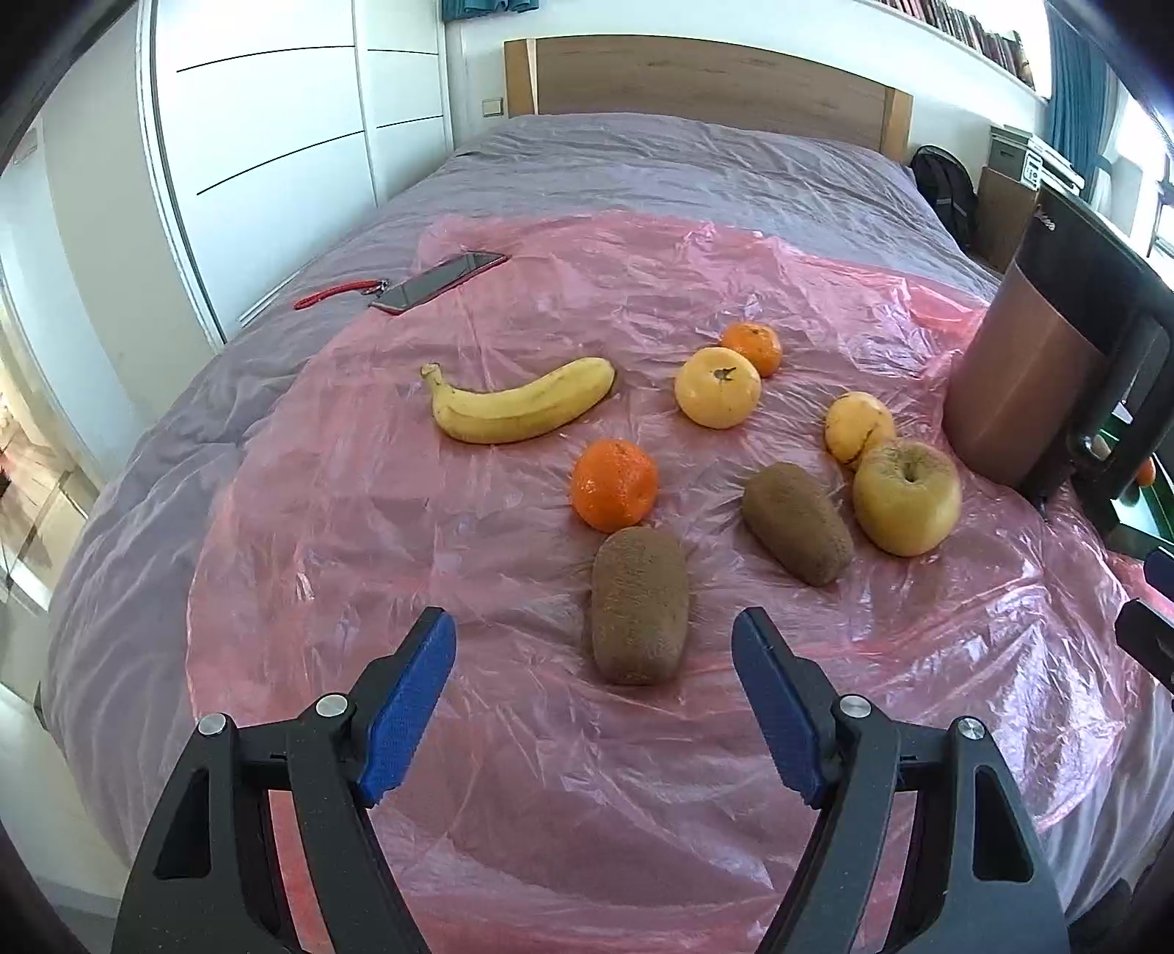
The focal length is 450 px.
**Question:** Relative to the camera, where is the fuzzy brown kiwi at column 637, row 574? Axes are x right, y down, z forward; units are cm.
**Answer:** (2.0, 3.3, 18.8)

